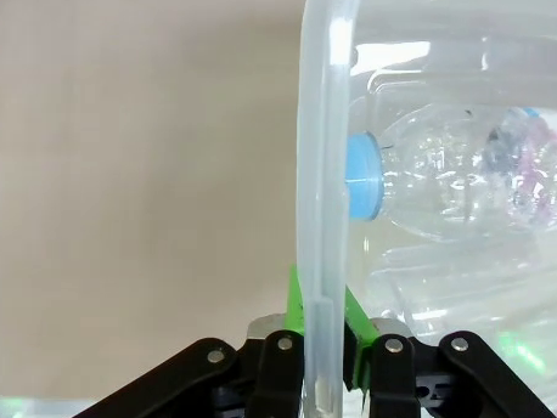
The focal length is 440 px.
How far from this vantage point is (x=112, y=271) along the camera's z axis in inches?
14.92

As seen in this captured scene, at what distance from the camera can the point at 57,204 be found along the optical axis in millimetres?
354

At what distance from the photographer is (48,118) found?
332 mm

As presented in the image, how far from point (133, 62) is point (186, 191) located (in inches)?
4.64

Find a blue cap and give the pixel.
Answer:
[361,174]

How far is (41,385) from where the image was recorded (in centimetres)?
39.8

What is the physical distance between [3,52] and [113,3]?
0.107 meters

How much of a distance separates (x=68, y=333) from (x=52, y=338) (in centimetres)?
2.0

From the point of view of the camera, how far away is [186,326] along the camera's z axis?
0.407m

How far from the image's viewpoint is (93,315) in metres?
0.387

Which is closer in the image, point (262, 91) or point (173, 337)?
point (262, 91)

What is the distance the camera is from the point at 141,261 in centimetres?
38.1

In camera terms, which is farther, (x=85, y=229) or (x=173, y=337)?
(x=173, y=337)

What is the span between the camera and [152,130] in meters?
0.352

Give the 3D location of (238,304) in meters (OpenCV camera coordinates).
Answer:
(-0.038, 0.091, 0.411)

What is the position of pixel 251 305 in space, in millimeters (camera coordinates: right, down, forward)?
(-26, 92, 413)

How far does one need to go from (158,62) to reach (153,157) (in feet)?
0.259
